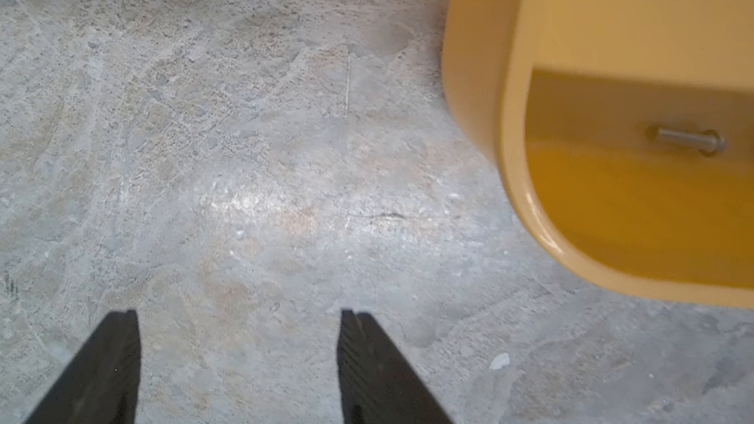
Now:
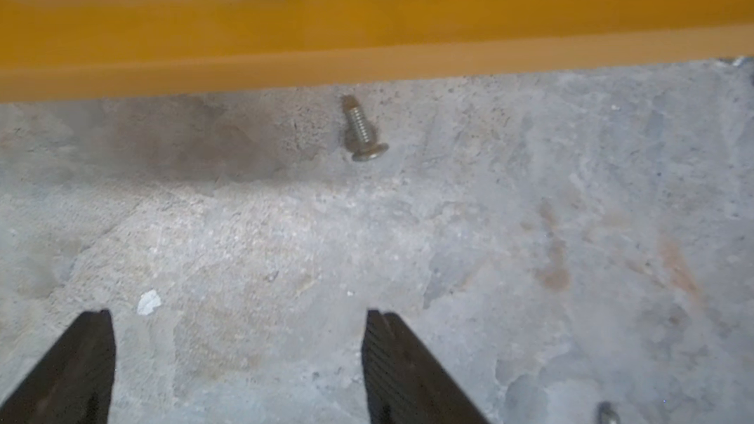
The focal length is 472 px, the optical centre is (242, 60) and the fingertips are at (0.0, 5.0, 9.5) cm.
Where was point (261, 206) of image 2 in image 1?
[607, 305]
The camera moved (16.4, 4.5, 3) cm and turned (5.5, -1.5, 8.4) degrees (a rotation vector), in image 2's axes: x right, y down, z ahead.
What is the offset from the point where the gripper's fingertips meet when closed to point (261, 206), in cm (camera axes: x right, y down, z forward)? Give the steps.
Same point in image 1: (607, 305)
Lens distortion: small
Corrected for the turn = (607, 305) rotated by (-5.5, 1.5, -8.4) degrees = (685, 309)
Shift in x = 685 - 261 = 424 px
Pixels from centre = 685 - 242 = 443 px
Depth = (focal length * move right - pixels from centre * move ahead) / shift = (472 * 16.4 - 443 * 3) / 424 = (7740.8 - 1329) / 424 = 6411.8 / 424 = 15.1 cm
Right of the camera ≈ 0.6 cm
Down from the camera ≈ 4.3 cm
Offset = (right, down, depth) - fingertips = (0.6, 4.3, 15.1) - (0.0, 5.0, 9.5) = (0.6, -0.7, 5.6) cm
Would the fingertips close on that exact spot? no
